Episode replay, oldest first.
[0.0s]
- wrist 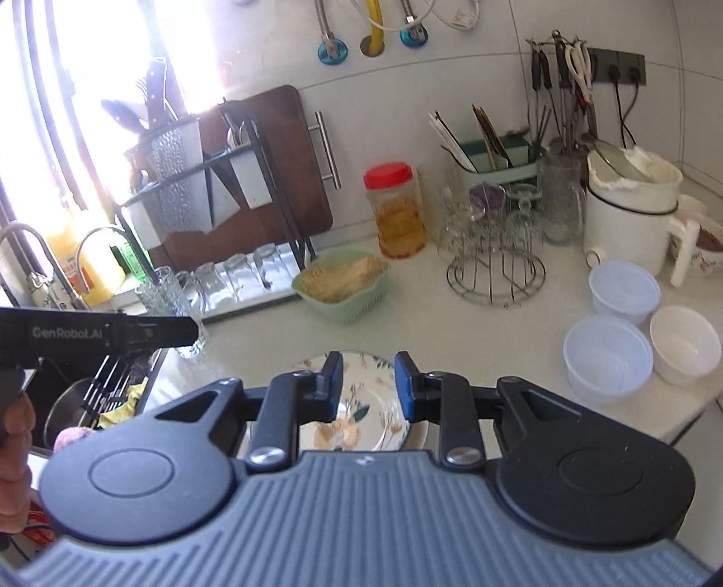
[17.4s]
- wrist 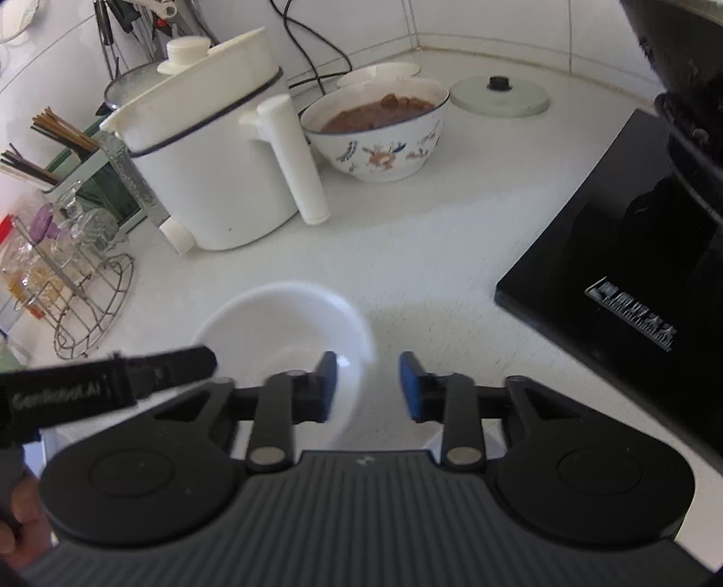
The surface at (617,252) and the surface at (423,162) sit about 19.9 cm from each other.
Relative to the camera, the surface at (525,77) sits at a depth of 47.0 cm.
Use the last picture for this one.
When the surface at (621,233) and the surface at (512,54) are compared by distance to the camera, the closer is the surface at (621,233).
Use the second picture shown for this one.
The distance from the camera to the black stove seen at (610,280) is 18.6 cm.
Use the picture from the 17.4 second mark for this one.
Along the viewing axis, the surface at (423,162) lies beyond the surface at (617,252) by 11.4 cm.
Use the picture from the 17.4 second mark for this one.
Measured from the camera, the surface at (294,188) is 25.3 cm away.
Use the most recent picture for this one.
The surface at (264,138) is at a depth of 22.5 cm.
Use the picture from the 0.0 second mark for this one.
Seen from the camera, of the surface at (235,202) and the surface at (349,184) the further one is the surface at (349,184).
